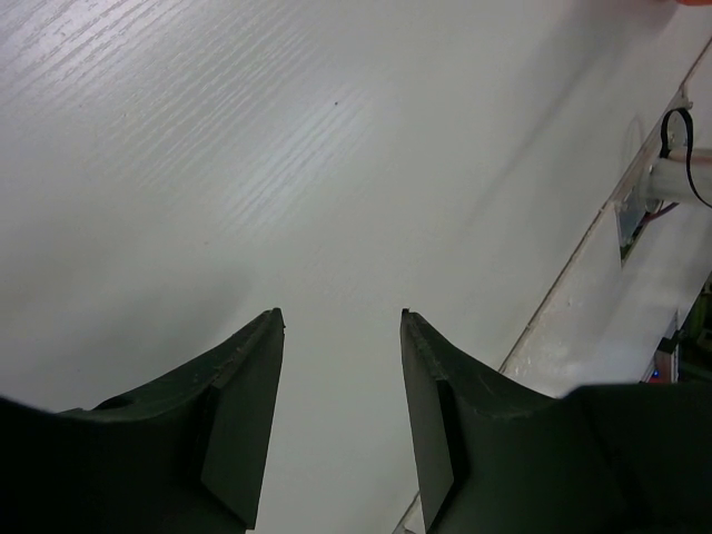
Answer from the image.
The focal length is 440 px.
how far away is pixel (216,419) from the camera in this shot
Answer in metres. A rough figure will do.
From the viewpoint of this photo, pixel (216,419) is 0.08 metres away.
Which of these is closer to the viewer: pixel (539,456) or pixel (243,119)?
Between pixel (539,456) and pixel (243,119), the one that comes first in depth is pixel (539,456).
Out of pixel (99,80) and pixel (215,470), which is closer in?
In the comparison between pixel (99,80) and pixel (215,470), the closer to the camera is pixel (215,470).
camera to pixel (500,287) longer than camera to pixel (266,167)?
Yes
